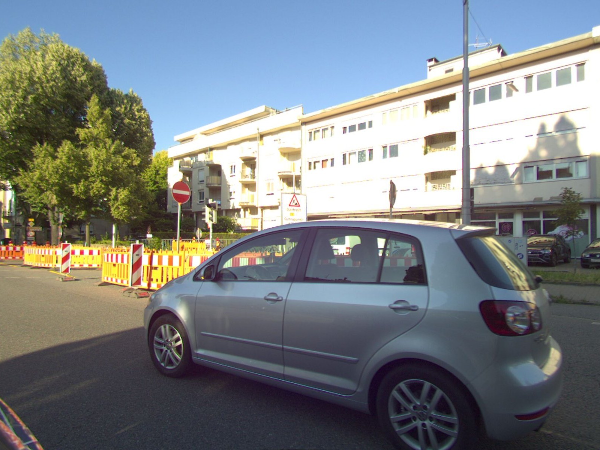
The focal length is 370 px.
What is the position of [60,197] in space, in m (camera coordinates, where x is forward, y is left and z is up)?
(25.95, 16.71, 1.89)

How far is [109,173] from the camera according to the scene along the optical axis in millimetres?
27717

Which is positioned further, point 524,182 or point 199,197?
point 199,197

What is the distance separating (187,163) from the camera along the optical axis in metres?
49.8

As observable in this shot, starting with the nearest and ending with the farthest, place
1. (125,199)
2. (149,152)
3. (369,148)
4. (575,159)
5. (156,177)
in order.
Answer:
(575,159)
(125,199)
(369,148)
(149,152)
(156,177)

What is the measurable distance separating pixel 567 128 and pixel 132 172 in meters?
30.8

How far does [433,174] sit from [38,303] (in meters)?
27.4

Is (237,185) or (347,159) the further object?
(237,185)

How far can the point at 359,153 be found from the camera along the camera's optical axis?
3546 centimetres

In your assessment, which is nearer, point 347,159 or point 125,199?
point 125,199

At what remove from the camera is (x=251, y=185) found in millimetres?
43256

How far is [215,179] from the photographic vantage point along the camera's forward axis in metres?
45.3

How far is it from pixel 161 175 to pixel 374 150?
37.7m

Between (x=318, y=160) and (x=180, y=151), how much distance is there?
82.3 ft

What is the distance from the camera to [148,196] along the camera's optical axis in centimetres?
3109

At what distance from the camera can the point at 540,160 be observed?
23486mm

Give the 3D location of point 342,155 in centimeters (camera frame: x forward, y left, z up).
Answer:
(3433, -393, 620)

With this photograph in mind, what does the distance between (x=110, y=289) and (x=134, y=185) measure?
64.7 feet

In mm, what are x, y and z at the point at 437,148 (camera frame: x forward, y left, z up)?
(29201, -10718, 5799)

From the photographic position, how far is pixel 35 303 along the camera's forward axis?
813 centimetres

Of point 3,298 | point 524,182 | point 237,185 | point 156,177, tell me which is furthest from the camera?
point 156,177

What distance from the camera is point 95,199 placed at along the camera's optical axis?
26.6 m

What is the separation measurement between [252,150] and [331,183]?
13.1m
